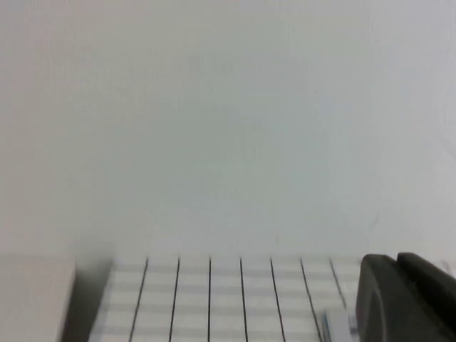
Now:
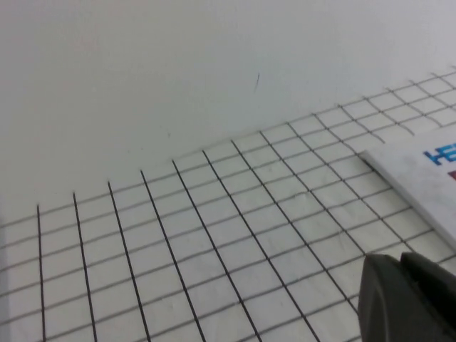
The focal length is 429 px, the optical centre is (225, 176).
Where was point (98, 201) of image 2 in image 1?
[197, 281]
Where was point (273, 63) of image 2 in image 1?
[394, 216]
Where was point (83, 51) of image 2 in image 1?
[236, 162]
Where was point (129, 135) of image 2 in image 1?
[244, 234]
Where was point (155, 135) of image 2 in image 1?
[265, 241]
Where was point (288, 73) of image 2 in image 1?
[404, 228]
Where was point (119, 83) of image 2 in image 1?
[254, 192]
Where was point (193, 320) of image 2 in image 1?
out of view
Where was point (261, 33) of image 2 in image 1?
[391, 189]
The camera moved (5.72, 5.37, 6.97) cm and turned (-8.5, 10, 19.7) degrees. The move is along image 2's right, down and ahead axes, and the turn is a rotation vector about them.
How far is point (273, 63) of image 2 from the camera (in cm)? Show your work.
Same point in image 1: (394, 216)
Lens distortion: small
With the camera's turn undone = (394, 216) rotated by (8.5, -10, -19.7) degrees = (307, 109)
Disparity in y = 109 - 63 = 46 px
Pixels from centre = 109 - 176 = -67 px
Depth = (focal length · move down - pixels from centre · move ahead) / disparity = (429 · 5.37 - (-67) · 6.97) / 46 = (2303.73 - (-466.99)) / 46 = 2770.72 / 46 = 60.2 cm
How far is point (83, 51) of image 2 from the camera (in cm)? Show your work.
Same point in image 1: (236, 162)
Lens distortion: small
With the camera's turn undone = (236, 162) rotated by (8.5, -10, -19.7) degrees = (145, 108)
Disparity in x = 145 - 83 = 62 px
Pixels from centre = 145 - 225 = -80 px
Depth = (focal length · move right - pixels from centre · move ahead) / disparity = (429 · 5.72 - (-80) · 6.97) / 62 = (2453.88 - (-557.6)) / 62 = 3011.48 / 62 = 48.6 cm
